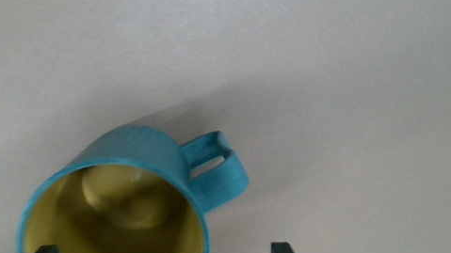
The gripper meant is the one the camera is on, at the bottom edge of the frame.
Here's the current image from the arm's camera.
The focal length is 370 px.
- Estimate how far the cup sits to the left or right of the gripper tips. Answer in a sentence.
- It's 3.2cm left.
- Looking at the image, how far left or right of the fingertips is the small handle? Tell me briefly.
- 2.6cm right, approximately.
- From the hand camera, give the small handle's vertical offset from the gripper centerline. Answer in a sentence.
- Jog 1.5cm up.
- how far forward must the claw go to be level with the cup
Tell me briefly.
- Close to 7.8cm.
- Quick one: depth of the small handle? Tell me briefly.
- Roughly 21.0cm.
